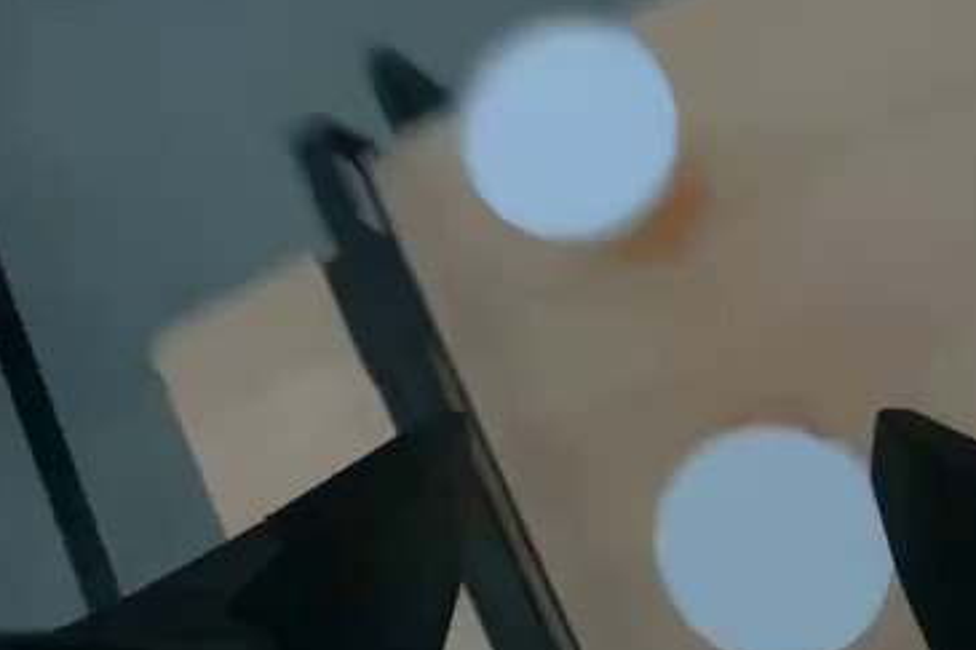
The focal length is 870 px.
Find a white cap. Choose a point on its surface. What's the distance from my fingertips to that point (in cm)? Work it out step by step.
Where the fingertips would meet: at (675, 453), depth ≈ 11.0 cm
White cap: at (568, 102), depth ≈ 17.8 cm
Ahead = object depth - fingertip depth = 17.8 - 11.0 = 6.8 cm
Right of the fingertips ≈ -1.6 cm
Down from the fingertips ≈ -6.0 cm
Total distance = sqrt(ahead^2 + right^2 + down^2) = sqrt(6.8^2 + (-1.6)^2 + (-6.0)^2) = 9.2 cm
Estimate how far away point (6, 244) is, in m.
1.52
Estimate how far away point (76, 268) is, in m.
1.48
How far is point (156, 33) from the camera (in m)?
1.45
